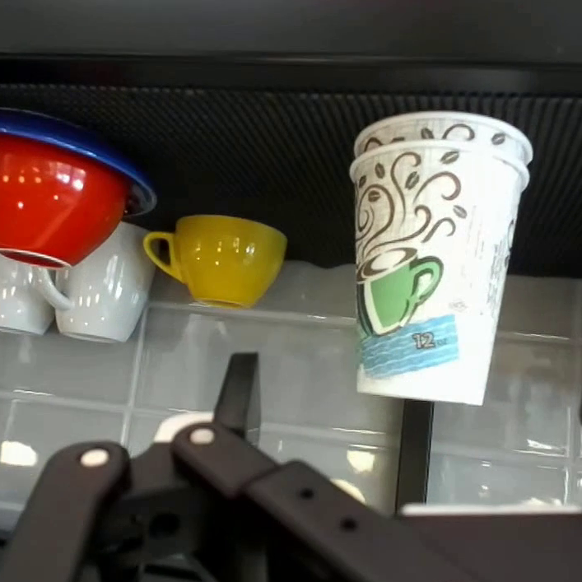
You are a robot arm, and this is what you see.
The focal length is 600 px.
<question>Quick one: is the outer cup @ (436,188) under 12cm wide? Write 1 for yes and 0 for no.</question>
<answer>1</answer>
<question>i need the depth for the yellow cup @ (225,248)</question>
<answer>Approximately 46.9cm.</answer>
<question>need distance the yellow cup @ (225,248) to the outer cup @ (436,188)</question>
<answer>23.8cm or so.</answer>
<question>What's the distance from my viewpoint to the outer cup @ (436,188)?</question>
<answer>Close to 26.6cm.</answer>
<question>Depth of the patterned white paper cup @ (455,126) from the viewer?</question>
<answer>Approximately 26.4cm.</answer>
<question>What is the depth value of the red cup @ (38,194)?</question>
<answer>Estimated at 32.2cm.</answer>
